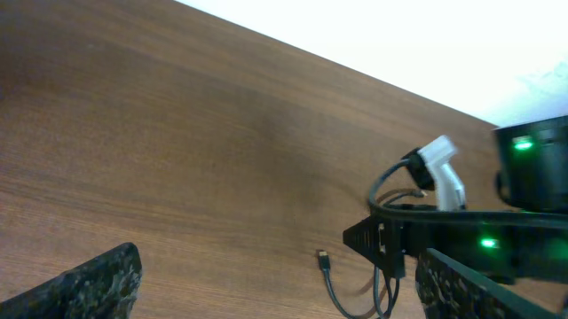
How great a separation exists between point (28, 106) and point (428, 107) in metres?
0.74

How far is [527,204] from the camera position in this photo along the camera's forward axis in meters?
0.21

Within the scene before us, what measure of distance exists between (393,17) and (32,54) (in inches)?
22.99

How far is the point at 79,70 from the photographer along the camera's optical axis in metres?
0.43

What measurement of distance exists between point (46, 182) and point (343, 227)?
1.353 feet

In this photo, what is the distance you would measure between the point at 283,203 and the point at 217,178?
0.351 ft

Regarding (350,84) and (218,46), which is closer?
(218,46)

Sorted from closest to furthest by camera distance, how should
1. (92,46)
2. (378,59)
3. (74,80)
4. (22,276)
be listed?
(22,276), (74,80), (92,46), (378,59)

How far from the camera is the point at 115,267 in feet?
0.26

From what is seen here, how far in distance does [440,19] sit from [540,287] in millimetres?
549

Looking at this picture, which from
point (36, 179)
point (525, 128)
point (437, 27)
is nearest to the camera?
point (525, 128)

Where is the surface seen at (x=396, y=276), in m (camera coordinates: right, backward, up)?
(0.101, -0.258, -0.105)

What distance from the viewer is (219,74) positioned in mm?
510

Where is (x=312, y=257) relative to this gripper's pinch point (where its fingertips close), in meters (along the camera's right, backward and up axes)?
(0.043, -0.333, -0.111)

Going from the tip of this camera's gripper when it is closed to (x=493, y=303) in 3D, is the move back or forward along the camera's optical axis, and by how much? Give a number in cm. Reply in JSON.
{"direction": "back", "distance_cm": 3.0}

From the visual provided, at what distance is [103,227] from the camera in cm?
35.2

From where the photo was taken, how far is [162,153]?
41.6 centimetres

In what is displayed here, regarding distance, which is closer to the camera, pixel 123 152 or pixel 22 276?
pixel 22 276

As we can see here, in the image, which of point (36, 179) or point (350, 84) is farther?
point (350, 84)

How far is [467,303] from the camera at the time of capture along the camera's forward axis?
0.07m

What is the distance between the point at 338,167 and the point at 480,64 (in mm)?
380

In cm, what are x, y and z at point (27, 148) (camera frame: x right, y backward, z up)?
(-32.5, -36.0, 1.5)

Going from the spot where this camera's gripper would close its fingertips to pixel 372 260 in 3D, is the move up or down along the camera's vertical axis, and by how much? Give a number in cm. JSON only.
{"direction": "down", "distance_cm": 6.6}

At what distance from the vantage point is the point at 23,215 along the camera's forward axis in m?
0.33

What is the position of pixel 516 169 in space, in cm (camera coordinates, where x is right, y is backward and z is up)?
(17.0, -21.0, -0.7)

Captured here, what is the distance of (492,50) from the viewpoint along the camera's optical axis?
0.56 metres

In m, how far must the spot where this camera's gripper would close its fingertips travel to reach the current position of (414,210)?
0.21
